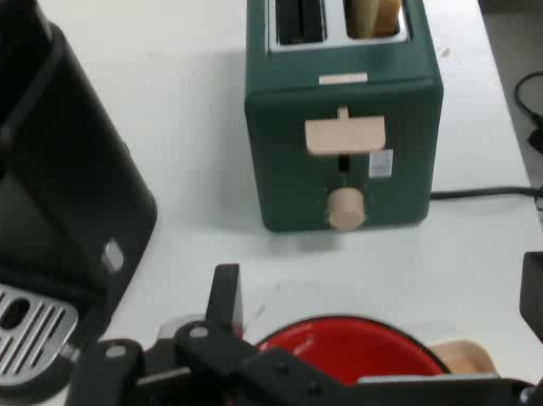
Q: Which of these two is further from the camera: the surface at <136, 205>, the surface at <462, 28>?
A: The surface at <462, 28>.
Q: Camera distance of the surface at <468, 99>, in cm?
A: 58.5 cm.
Q: Depth-wise, the surface at <470, 205> or the surface at <541, 26>: which comes first?
A: The surface at <470, 205>.
Q: What is the Euclidean distance between the surface at <470, 205> and the surface at <136, 205>, in cm?
A: 26.6 cm.
Q: Say the depth of the surface at <406, 297>. In cm, please.
A: 47.0 cm.
